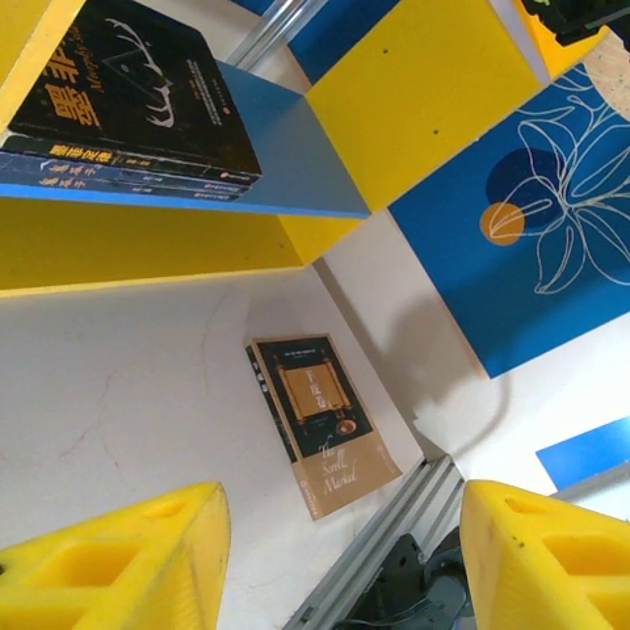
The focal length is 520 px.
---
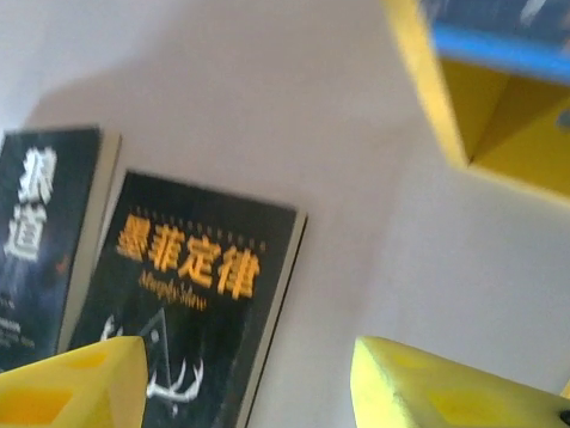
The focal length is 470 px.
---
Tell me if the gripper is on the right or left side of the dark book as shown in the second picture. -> right
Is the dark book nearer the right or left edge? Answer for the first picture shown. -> left
